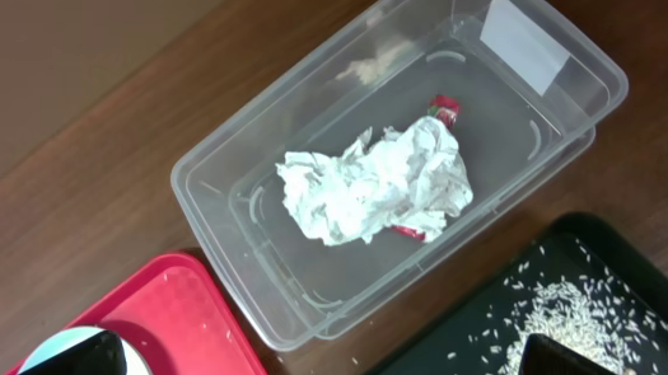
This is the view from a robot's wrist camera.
1. The black tray seen at (453, 368) — depth?
(A) 755 mm
(B) 1569 mm
(C) 363 mm
C
2. sideways move needed to align with the black tray seen at (453, 368)?
(A) right 115 mm
(B) left 115 mm
A
3. Estimate the vertical offset, in the gripper frame, from the end-effector axis to the black tray seen at (453, 368).
(A) down 214 mm
(B) up 214 mm
A
